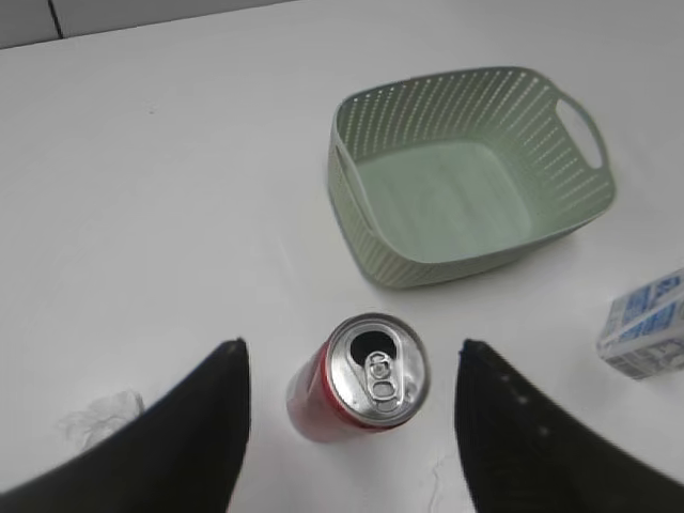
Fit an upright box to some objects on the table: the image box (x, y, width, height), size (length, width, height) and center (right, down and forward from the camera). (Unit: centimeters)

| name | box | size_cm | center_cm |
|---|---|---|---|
| red soda can | [287, 313, 143, 128] | [5.4, 5.2, 14.1] | [0.1, 8.2, 31.7] |
| green plastic basket | [328, 67, 288, 220] | [22.1, 15.5, 9.4] | [9.9, -6.1, 42.8] |

